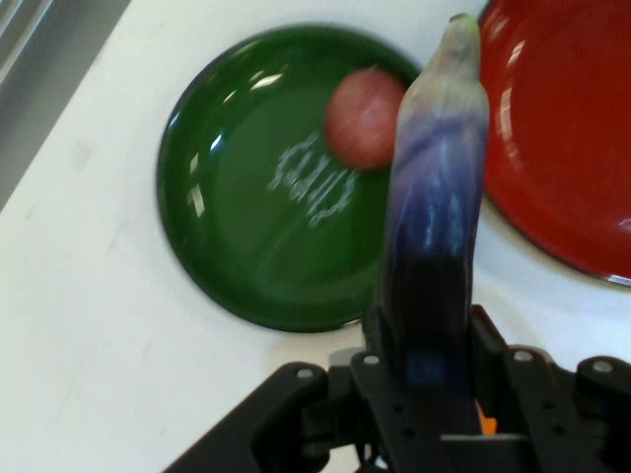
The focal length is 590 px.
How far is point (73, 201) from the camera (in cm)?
49.9
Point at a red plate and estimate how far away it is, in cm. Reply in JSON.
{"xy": [561, 138], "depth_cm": 40.2}
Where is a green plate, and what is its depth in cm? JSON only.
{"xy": [245, 227], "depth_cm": 44.9}
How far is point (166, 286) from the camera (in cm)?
46.8
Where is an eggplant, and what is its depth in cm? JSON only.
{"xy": [434, 207], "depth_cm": 16.0}
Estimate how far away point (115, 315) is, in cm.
47.6
